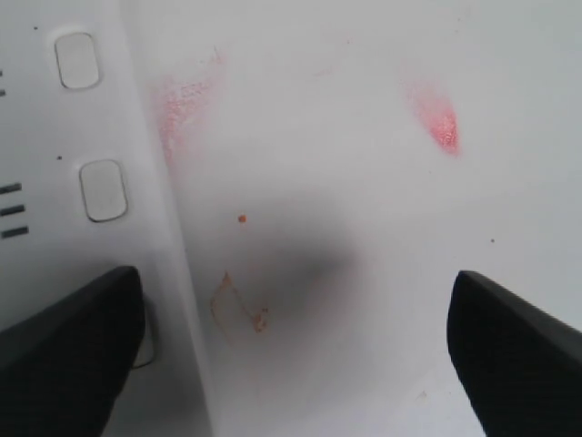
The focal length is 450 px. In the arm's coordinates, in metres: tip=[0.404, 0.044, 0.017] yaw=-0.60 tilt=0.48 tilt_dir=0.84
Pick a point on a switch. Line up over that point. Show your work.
Switch: pixel (75, 50)
Where the gripper would land: (284, 306)
Gap right in the image ≈ -0.068 m
Gap up in the image ≈ 0.080 m
Image right, in the arm's axes = (cos(yaw), sin(yaw)) = (cos(-0.60), sin(-0.60)) = (0.825, -0.565)
Image up, in the arm's axes = (-sin(yaw), cos(yaw)) = (0.565, 0.825)
Move = gap right × image right + gap up × image up = -0.068 × (0.825, -0.565) + 0.080 × (0.565, 0.825) = (-0.011, 0.104) m
Goal = tip + move = (0.404, 0.044) + (-0.011, 0.104) = (0.393, 0.148) m
Distance to move = √((-0.011)² + 0.104²) = 0.105 m
Lined up already (within 0.02 m)? 0.105 ≥ 0.02, so no
